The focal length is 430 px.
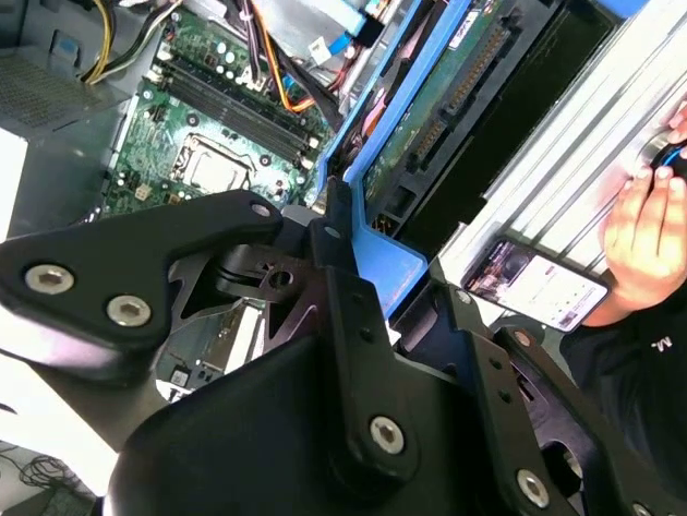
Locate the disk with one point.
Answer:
[431, 99]

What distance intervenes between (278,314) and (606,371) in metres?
0.631

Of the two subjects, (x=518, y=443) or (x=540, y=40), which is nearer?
(x=518, y=443)

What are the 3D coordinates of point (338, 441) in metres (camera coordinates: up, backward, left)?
(-0.027, -0.065, 0.001)

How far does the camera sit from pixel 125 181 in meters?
0.426

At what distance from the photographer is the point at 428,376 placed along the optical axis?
93 mm

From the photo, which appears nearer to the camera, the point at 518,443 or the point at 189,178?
the point at 518,443

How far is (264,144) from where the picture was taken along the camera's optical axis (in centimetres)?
40.2

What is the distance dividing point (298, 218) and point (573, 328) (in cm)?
50.5

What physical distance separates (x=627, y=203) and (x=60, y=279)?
491 millimetres

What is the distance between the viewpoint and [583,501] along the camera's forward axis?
3.45 inches

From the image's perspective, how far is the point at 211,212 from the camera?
3.98 inches

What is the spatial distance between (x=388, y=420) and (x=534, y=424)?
59 mm

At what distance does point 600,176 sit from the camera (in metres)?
0.440

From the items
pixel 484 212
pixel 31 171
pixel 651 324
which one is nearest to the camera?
pixel 31 171

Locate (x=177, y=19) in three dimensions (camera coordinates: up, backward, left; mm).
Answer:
(199, -354, 138)

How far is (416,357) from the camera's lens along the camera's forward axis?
4.90 inches

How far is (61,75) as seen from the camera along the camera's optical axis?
357 millimetres
